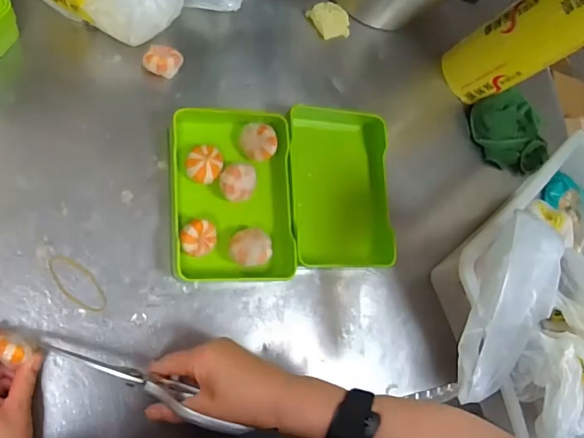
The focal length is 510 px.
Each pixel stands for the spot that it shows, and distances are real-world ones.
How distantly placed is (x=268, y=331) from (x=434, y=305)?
221mm

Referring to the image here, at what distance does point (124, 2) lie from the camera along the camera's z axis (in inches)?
16.55

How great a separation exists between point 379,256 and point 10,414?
0.411 meters

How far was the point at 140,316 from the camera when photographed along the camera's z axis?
0.458m

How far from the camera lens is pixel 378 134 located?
22.49 inches

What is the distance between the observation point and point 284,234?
51.2cm

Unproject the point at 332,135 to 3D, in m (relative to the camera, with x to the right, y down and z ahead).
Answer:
(0.048, -0.092, 0.569)

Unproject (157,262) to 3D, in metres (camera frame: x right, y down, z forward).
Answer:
(-0.129, 0.042, 0.477)

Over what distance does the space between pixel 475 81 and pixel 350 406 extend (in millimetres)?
464

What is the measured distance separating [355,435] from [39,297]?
12.08 inches

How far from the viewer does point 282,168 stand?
0.519 m

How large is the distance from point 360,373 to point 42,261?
0.360 meters

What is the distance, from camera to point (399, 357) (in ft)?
1.866

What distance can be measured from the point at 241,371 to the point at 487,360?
0.216m

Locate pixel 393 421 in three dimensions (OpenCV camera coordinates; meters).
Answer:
(0.086, 0.148, 0.363)

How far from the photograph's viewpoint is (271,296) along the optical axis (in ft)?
1.690

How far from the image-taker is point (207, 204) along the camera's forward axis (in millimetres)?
500

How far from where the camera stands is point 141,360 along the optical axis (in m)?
0.452
